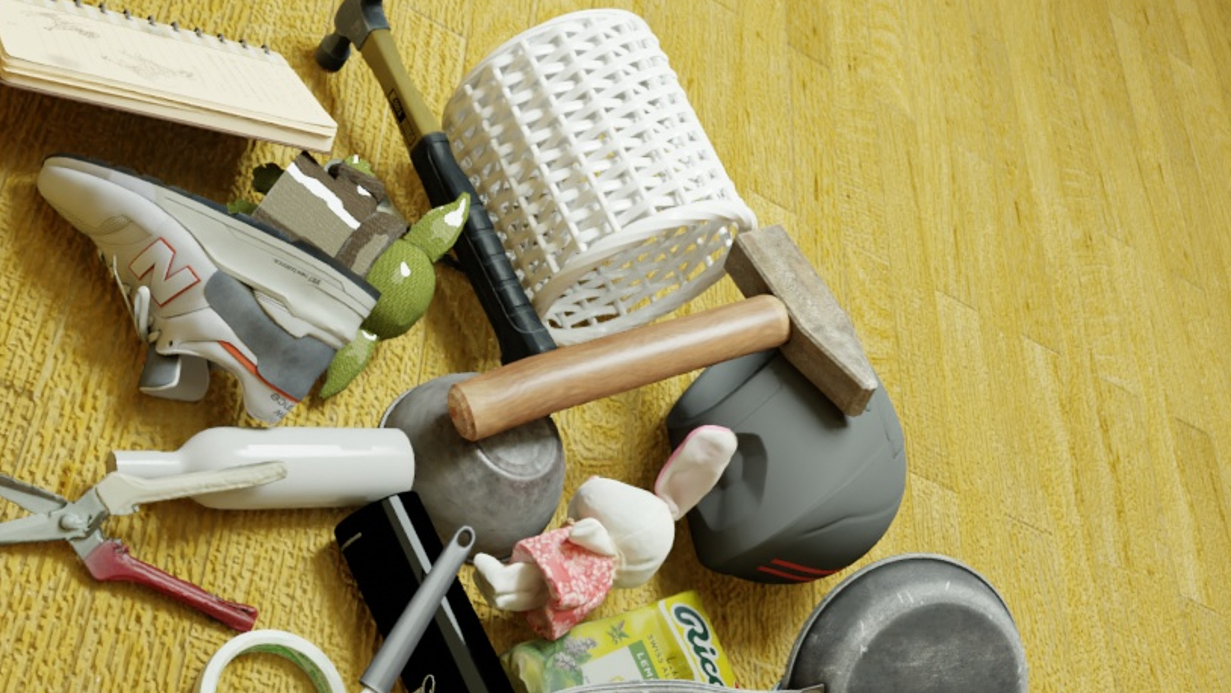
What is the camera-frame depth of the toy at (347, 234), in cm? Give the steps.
Edge pixels: (255, 168), (355, 378)
Actual span across the line of sight ≈ 16.3 cm
Apparent span = √((355 − 255)² + (378 − 168)²) = 233 px
Focal length ≈ 1390 px
Distance from the camera = focal length × actual span ÷ apparent span = 1390 × 16.3 ÷ 233 = 97.2 cm
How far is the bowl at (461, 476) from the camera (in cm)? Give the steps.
Edge pixels: (416, 386), (509, 555)
Actual span across the line of sight ≈ 13.6 cm
Apparent span = √((509 − 416)² + (555 − 386)²) = 193 px
Distance from the camera = focal length × actual span ÷ apparent span = 1390 × 13.6 ÷ 193 = 97.9 cm
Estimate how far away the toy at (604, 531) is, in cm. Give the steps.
Edge pixels: (494, 608), (737, 443)
Actual span across the line of sight ≈ 20.1 cm
Apparent span = √((737 − 494)² + (608 − 443)²) = 294 px
Distance from the camera = focal length × actual span ÷ apparent span = 1390 × 20.1 ÷ 294 = 95.0 cm
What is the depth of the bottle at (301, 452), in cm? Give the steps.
Edge pixels: (113, 467), (416, 467)
Actual span across the line of sight ≈ 19.2 cm
Apparent span = 416 − 113 = 303 px
Distance from the camera = focal length × actual span ÷ apparent span = 1390 × 19.2 ÷ 303 = 88.1 cm
